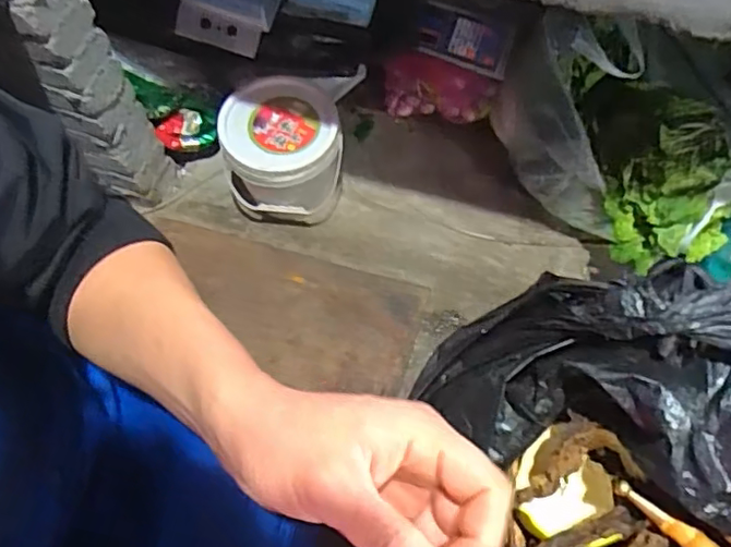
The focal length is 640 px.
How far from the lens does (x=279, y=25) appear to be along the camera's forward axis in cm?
118.7

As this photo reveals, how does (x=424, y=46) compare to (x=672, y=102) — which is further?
(x=424, y=46)

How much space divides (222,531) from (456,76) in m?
1.062

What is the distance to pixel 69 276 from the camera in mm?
383

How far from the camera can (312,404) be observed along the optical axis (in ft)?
0.925

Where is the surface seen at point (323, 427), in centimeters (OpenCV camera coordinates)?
(-1.7, 6.4, 26.7)

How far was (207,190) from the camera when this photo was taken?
1372mm

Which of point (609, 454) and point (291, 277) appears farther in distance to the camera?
point (291, 277)

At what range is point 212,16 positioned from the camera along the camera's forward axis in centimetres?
111.8

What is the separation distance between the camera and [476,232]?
129.7cm

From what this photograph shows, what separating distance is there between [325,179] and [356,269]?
19.3 centimetres

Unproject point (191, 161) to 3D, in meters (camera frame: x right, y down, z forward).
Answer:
(-0.379, -0.244, 1.397)

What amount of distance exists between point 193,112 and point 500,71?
623 millimetres

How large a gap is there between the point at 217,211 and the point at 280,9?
428mm

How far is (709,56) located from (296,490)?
4.023 feet

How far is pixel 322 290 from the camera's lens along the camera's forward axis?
126.9 cm

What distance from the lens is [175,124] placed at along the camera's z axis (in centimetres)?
132.6

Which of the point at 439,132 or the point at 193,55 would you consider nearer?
the point at 193,55

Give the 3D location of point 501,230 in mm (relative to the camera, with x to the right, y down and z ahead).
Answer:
(274, -87, 1292)

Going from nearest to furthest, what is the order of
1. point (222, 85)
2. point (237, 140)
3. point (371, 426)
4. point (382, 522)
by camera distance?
point (382, 522), point (371, 426), point (237, 140), point (222, 85)

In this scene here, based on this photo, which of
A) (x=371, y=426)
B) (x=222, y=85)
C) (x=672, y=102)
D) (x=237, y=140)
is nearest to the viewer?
(x=371, y=426)

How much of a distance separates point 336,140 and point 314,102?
100 mm

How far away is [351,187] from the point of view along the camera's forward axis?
1.371 m
